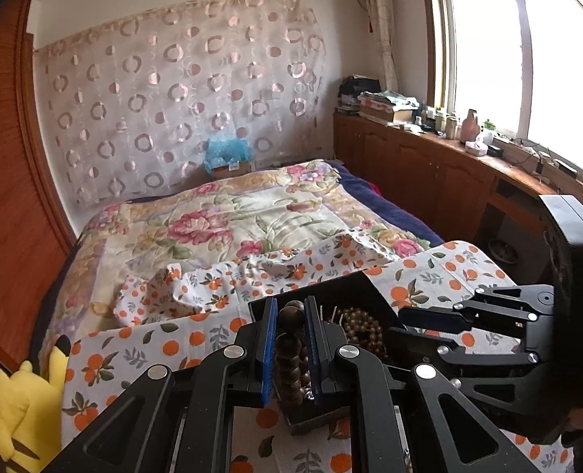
far object pixel <386, 111> vs pixel <421, 338>: Pixel <386, 111>.
distant one of pixel <386, 99>, pixel <484, 129>: Pixel <386, 99>.
larger camera distance pixel <350, 325> or pixel <208, 211>: Pixel <208, 211>.
pixel <337, 236> distance to camera: 75.1 cm.
est. distance pixel <386, 111> to pixel <208, 211>: 133.8 cm.
